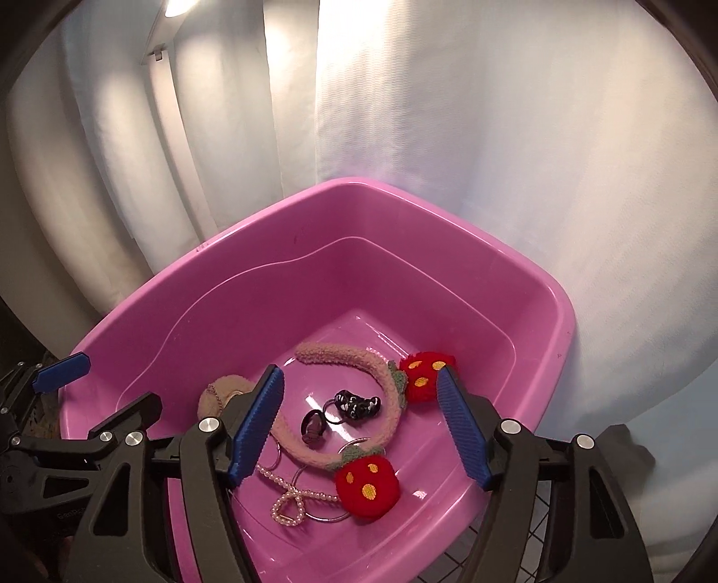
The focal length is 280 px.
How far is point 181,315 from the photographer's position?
0.682ft

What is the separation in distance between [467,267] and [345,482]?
214 mm

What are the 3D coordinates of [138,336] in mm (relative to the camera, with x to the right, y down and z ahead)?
(-191, 26, 180)

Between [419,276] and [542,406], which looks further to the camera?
[419,276]

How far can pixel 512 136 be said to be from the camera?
0.168 metres

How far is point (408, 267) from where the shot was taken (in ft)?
0.886

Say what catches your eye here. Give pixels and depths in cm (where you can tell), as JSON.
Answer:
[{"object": "wire grid", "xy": [453, 560]}, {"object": "black hair tie", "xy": [313, 426]}, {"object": "black-white clip", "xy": [356, 403], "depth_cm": 27.6}, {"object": "pink plastic tub", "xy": [252, 287], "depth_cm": 25.1}]

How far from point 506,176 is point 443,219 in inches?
2.90

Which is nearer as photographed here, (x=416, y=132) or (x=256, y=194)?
(x=416, y=132)

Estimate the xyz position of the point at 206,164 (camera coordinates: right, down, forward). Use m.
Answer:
(-0.226, -0.208, 0.320)

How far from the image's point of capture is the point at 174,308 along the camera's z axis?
19.9 cm

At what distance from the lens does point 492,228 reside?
0.237 meters

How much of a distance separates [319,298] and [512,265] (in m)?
0.219

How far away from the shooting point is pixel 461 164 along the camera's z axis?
20.9 cm

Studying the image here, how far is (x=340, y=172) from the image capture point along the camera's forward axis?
0.856ft

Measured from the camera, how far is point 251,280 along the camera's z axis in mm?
246

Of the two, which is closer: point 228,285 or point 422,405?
point 228,285

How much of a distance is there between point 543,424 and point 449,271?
0.539 feet
